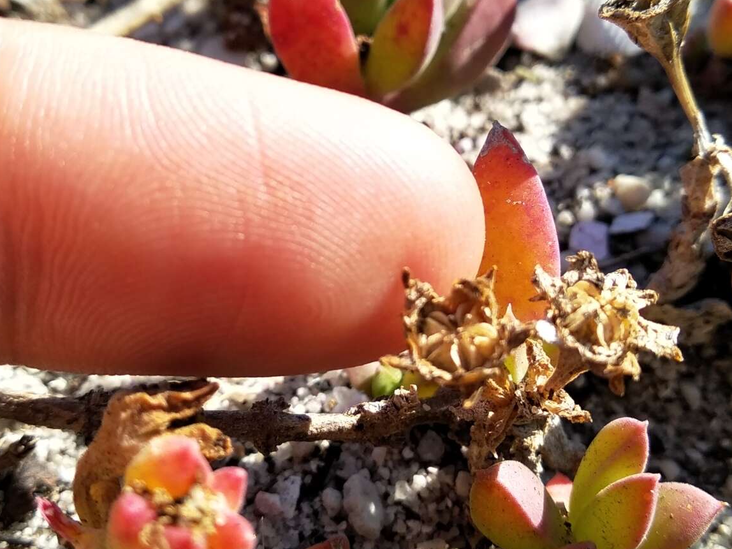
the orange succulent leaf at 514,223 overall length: 1 cm
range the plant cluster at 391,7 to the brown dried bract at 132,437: 3 cm
